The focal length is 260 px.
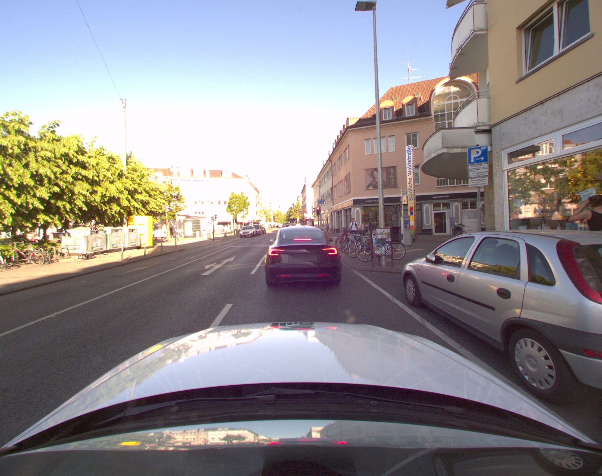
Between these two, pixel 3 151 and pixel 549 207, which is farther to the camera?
pixel 3 151

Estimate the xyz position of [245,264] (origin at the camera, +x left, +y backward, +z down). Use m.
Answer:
(2.14, -9.95, 0.99)

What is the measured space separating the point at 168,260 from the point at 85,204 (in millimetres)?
7329

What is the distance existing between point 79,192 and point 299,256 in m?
14.6

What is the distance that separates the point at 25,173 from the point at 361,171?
81.0 ft

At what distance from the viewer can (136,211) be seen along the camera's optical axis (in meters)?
19.9

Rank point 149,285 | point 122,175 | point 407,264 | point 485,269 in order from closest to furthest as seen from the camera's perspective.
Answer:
point 485,269 < point 407,264 < point 149,285 < point 122,175

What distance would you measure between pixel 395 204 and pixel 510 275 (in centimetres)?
2510

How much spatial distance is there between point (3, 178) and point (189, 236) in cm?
2555

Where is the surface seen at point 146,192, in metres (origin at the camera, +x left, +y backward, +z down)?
(12.85, -20.97, -3.71)

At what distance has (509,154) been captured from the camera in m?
8.30

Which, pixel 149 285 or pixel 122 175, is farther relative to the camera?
pixel 122 175

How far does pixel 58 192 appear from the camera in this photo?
1271cm

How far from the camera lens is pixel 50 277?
347 inches

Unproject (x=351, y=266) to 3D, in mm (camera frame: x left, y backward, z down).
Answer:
(-1697, -9254, 943)

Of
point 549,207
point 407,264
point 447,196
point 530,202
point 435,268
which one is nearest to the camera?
point 435,268

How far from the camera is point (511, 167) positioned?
8048 millimetres

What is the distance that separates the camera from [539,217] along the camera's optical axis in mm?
8553

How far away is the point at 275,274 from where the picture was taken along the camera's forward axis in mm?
5852

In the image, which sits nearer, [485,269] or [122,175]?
[485,269]

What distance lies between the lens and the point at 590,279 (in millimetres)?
2491

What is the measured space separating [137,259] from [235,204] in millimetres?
30738

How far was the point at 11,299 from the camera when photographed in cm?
604
